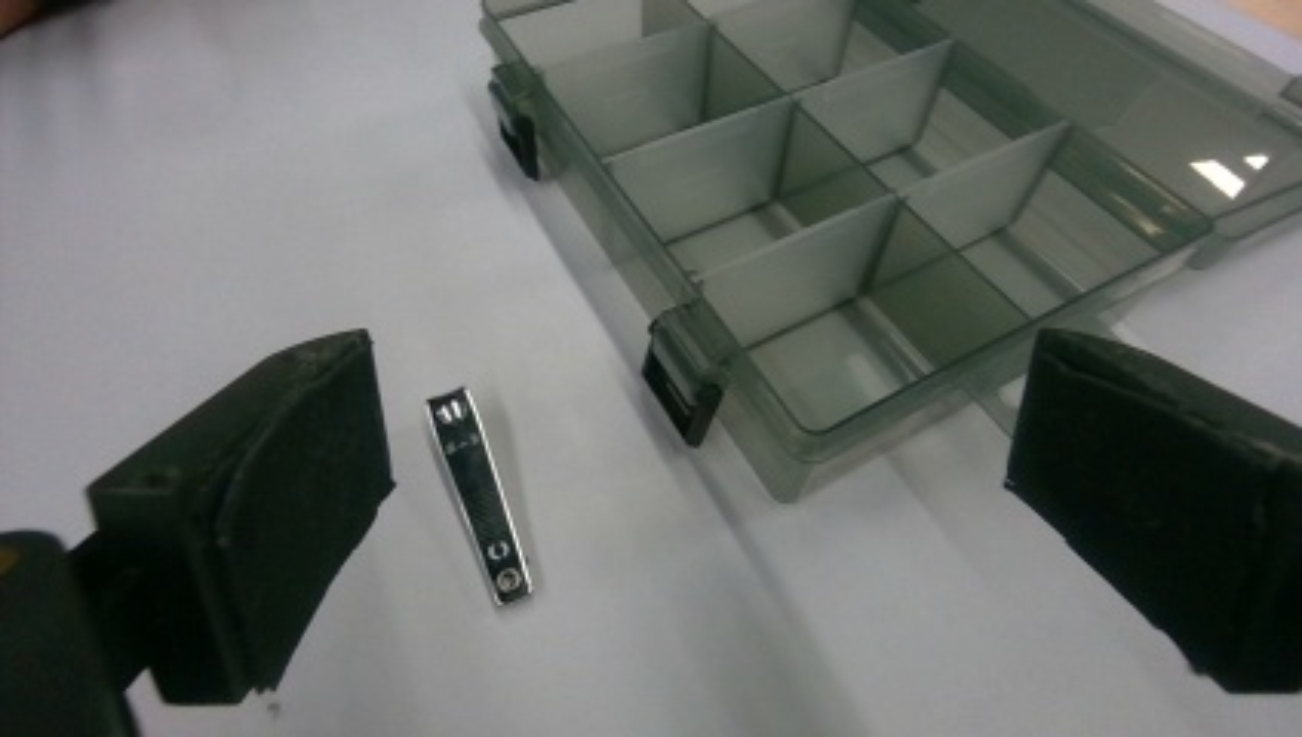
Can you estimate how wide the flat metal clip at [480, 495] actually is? 1.2 cm
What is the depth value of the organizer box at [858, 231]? 17.7 cm
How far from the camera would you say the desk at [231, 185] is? 24.0 cm
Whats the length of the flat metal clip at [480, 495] 5.5 cm
